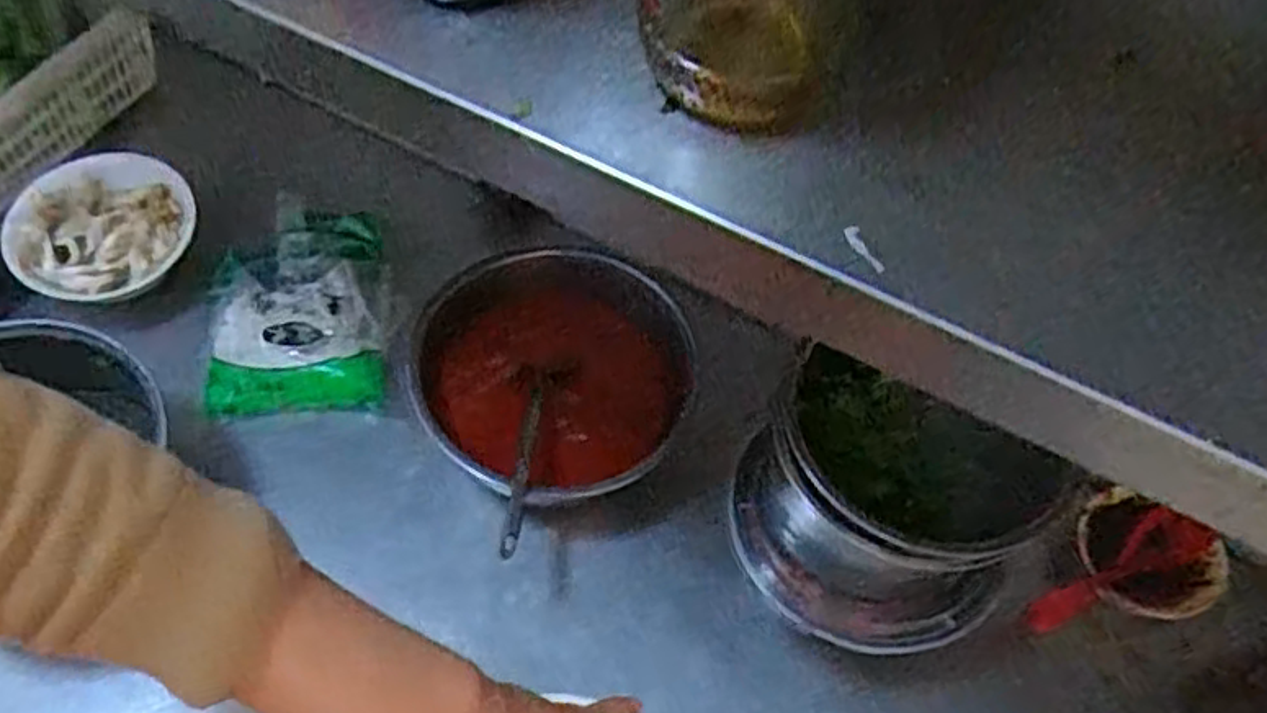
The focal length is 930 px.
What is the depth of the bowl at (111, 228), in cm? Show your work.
Endpoints: (1, 227), (197, 227)
Actual span ≈ 15.9 cm
Apparent span = 197 - 1 = 196 px
Depth = focal length × actual span / apparent span = 930 × 15.9 / 196 = 75.4 cm
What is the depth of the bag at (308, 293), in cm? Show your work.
Endpoints: (285, 195), (285, 413)
Actual span ≈ 17.3 cm
Apparent span = 413 - 195 = 218 px
Depth = focal length × actual span / apparent span = 930 × 17.3 / 218 = 73.8 cm
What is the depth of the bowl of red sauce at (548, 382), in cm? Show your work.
Endpoints: (433, 439), (674, 300)
Actual span ≈ 20.4 cm
Apparent span = √((674 - 433)² + (439 - 300)²) = 278 px
Depth = focal length × actual span / apparent span = 930 × 20.4 / 278 = 68.2 cm
